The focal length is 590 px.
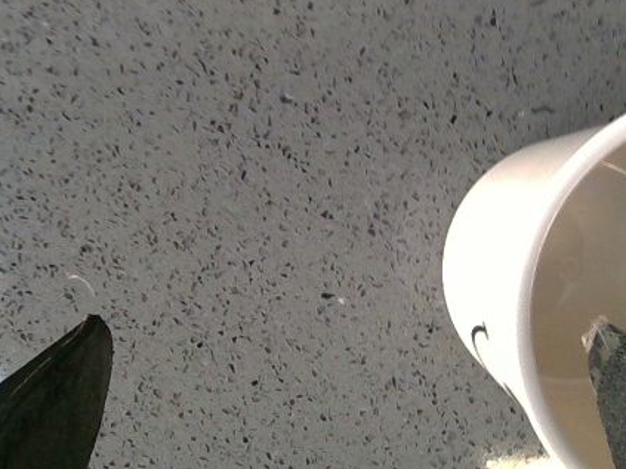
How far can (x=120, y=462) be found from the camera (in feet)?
0.67

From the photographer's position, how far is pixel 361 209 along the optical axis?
0.20 meters

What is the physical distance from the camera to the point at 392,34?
0.20 metres

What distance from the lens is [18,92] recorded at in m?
0.20

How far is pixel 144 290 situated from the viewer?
0.20 meters

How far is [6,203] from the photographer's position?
19.9cm

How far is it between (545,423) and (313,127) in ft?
0.39

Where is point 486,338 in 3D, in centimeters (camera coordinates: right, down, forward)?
(4.2, 2.5, 14.5)

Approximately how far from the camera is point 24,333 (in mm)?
201

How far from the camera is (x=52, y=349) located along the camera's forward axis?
0.09 m

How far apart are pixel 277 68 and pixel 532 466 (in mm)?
162

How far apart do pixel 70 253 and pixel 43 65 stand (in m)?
0.07

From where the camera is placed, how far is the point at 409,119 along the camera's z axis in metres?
0.20

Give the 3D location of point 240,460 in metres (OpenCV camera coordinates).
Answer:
(-0.025, 0.078, 0.205)

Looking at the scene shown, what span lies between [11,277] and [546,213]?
17.4cm

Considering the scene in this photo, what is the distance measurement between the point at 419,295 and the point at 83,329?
0.432 ft

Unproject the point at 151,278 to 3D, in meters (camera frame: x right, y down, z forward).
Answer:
(-0.055, 0.015, 0.201)

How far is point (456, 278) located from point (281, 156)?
0.228 ft
